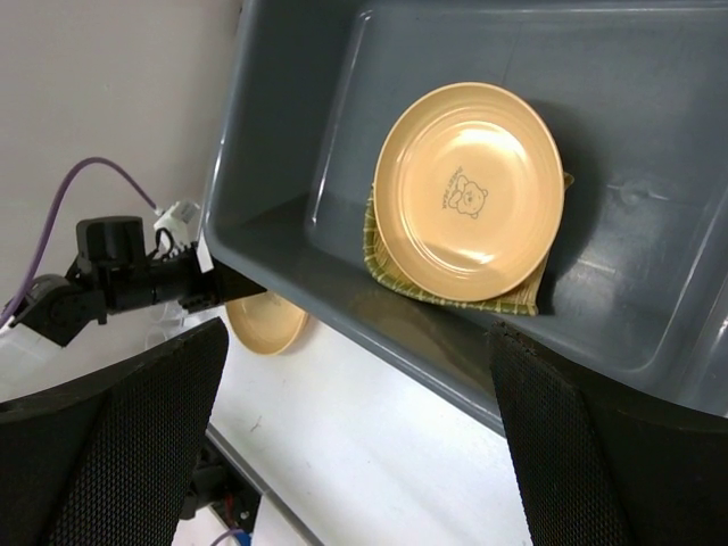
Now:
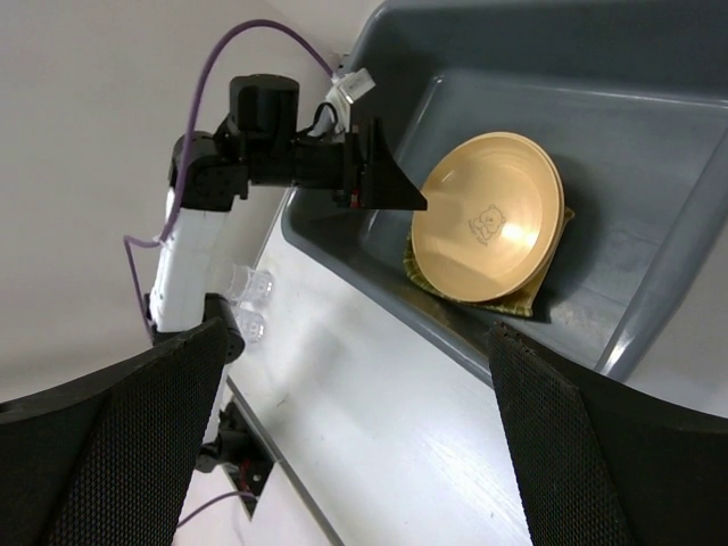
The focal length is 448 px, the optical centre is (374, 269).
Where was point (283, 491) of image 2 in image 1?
[277, 525]
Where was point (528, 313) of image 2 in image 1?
[532, 311]
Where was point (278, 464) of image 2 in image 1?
[265, 497]
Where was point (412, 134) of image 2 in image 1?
[346, 92]
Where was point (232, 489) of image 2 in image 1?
[224, 530]
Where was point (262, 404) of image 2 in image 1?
[233, 429]
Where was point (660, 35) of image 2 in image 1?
out of view
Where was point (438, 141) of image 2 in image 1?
[380, 97]
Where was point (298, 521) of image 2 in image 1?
out of view
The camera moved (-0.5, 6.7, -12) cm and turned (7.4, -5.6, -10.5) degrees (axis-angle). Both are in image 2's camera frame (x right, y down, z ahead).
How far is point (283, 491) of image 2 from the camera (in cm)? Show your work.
Match in image 1: (277, 525)
Lens distortion: small
Without the rotation = (277, 525) rotated by (-7.4, 5.6, 10.5) degrees = (263, 581)
Shift in y = 581 - 491 = 90 px
Pixels from centre = 581 - 269 = 312 px
Depth = (focal length * move down - pixels from centre * move ahead) / shift = (448 * 6.7 - 312 * (-12)) / 90 = (3001.6 - (-3744)) / 90 = 6745.6 / 90 = 75.0 cm
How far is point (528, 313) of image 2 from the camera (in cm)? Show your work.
Match in image 1: (532, 311)
Lens distortion: small
Without the rotation = (532, 311) rotated by (-7.4, 5.6, 10.5) degrees = (571, 408)
Shift in y = 408 - 313 = 95 px
Pixels from centre = 408 - 269 = 139 px
Depth = (focal length * move down - pixels from centre * move ahead) / shift = (448 * 6.7 - 139 * (-12)) / 95 = (3001.6 - (-1668)) / 95 = 4669.6 / 95 = 49.2 cm
